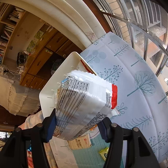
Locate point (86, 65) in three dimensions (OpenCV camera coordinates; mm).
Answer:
(10, -76, 314)

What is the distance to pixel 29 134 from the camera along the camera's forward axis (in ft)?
0.176

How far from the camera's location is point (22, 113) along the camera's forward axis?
1647mm

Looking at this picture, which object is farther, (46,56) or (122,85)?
(46,56)

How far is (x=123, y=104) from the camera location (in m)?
0.243

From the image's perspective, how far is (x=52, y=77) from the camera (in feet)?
1.228

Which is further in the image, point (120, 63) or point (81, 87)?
point (120, 63)

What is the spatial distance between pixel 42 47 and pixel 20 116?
128.86 inches

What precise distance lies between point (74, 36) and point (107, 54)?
195 millimetres

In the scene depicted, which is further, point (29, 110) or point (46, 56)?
point (29, 110)

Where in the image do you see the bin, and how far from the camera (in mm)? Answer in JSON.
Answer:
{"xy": [55, 82], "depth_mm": 406}

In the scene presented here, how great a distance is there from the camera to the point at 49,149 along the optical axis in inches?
19.76

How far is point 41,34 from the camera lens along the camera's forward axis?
982 mm

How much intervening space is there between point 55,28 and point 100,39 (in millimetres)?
237

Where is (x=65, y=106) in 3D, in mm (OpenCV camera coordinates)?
(-19, 24, 79)

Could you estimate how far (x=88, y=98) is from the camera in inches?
2.79

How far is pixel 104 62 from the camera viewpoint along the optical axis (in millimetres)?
327

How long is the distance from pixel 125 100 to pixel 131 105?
1.22 inches

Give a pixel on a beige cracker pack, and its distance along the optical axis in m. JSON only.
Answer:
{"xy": [80, 143], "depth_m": 0.268}
